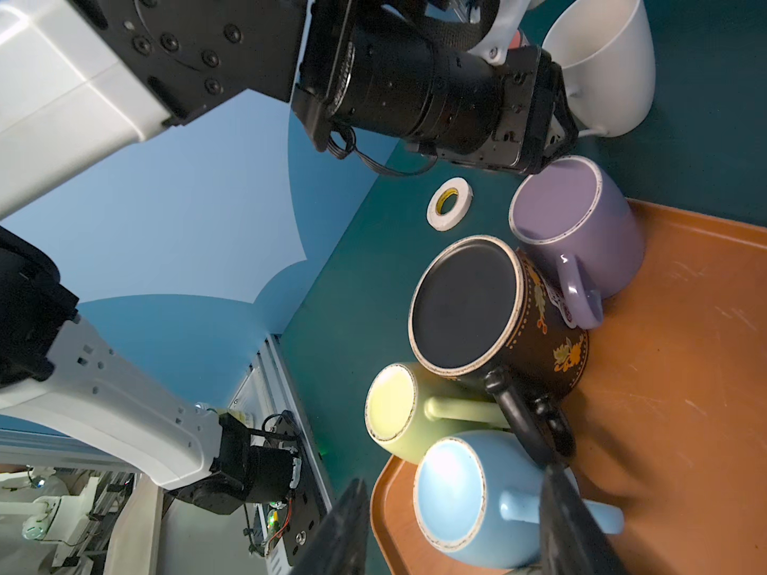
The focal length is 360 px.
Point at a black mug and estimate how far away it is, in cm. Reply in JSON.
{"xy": [494, 334], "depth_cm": 22.9}
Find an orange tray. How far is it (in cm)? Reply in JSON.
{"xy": [752, 398], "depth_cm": 22.1}
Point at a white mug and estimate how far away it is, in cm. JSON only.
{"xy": [621, 58], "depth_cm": 28.7}
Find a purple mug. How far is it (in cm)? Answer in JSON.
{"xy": [576, 228], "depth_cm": 24.9}
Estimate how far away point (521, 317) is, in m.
0.224
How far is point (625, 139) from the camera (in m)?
0.356
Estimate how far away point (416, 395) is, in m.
0.264
